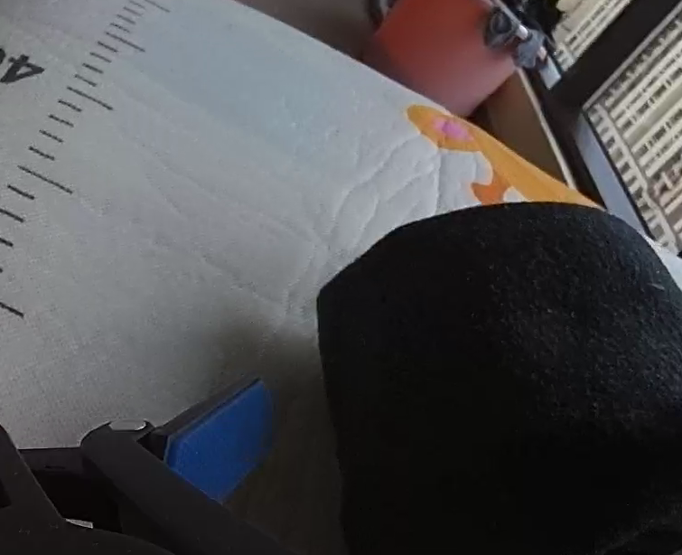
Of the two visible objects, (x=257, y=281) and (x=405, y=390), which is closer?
(x=405, y=390)

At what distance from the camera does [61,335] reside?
7.09 inches

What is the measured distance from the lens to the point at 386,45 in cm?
164.6

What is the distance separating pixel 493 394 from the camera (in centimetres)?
13.6

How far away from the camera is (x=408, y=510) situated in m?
0.137

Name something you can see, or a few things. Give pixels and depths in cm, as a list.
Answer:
- printed play mat (139,166): 23.9 cm

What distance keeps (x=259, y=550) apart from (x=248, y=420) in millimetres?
53

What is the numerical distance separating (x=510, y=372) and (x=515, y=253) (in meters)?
0.036

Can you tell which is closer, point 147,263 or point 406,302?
point 406,302

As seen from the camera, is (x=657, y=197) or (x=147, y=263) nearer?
(x=147, y=263)

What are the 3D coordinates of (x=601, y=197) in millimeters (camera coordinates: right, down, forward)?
(543, -166, 1337)

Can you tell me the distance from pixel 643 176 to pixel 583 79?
1.178 feet

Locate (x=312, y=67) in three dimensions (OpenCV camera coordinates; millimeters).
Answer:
(-19, -117, 369)

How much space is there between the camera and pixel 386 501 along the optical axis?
0.464ft

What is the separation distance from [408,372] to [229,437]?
49 millimetres

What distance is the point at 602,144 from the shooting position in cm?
151.6

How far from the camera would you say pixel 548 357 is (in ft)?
0.454

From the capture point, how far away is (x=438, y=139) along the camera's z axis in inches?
15.62
